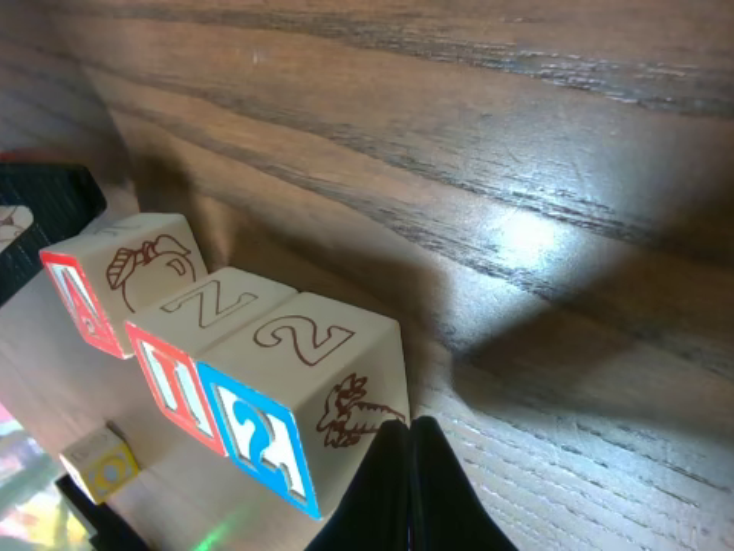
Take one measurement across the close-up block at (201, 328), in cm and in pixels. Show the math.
Real size ~ 3.9 cm
Endpoints: (164, 414), (228, 268)
Size in the image = sqrt((228 - 164)**2 + (414 - 268)**2) = 159 px
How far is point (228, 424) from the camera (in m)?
0.101
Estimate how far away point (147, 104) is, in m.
0.121
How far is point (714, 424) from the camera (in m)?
0.069
